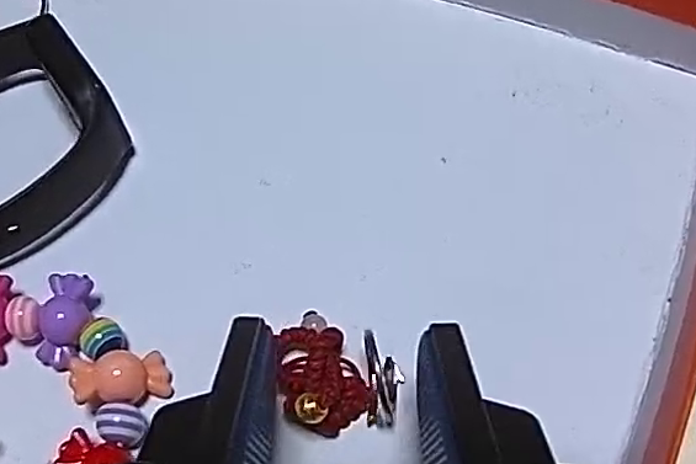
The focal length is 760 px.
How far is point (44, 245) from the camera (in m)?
0.173
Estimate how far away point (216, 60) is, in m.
0.207
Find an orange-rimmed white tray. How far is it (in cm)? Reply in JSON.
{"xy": [396, 116], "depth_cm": 19.1}
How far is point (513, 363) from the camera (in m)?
0.148
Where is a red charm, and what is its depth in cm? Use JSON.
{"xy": [320, 382], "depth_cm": 13.9}
